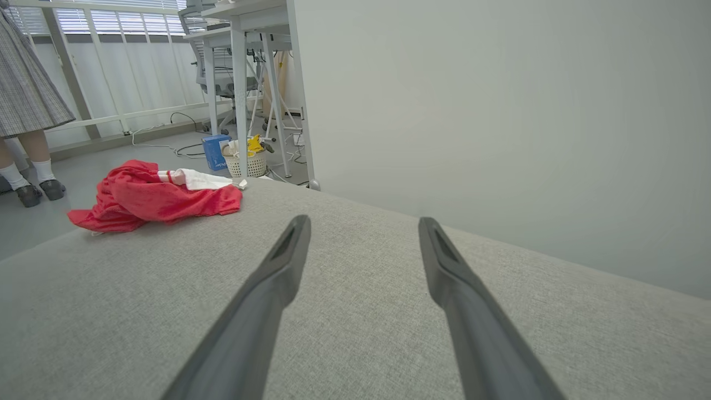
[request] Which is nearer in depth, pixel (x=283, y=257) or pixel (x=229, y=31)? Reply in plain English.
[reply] Pixel (x=283, y=257) is closer.
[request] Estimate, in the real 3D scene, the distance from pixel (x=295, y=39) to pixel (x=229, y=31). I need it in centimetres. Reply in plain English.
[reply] Estimated: 84.5 cm.
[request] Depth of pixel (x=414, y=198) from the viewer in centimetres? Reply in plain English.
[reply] About 62.6 cm.
